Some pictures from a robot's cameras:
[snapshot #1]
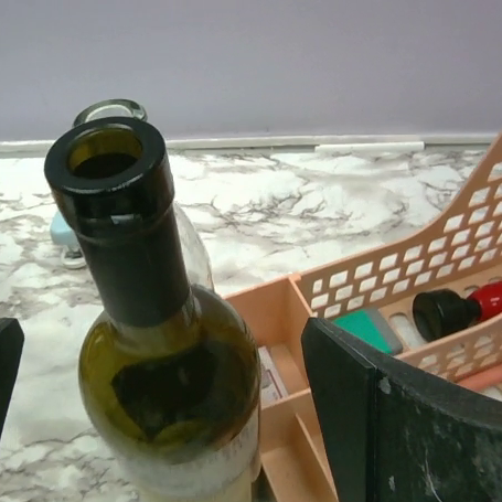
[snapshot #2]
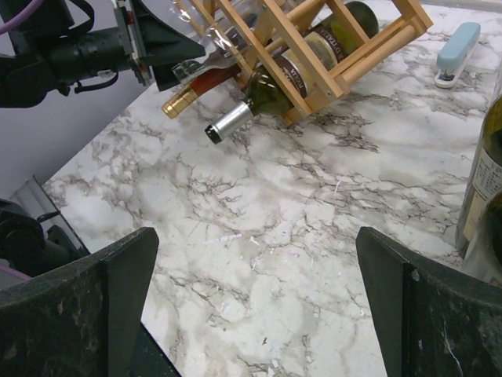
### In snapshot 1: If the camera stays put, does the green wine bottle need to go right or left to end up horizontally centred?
right

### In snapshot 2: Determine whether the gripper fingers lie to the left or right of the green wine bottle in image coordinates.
left

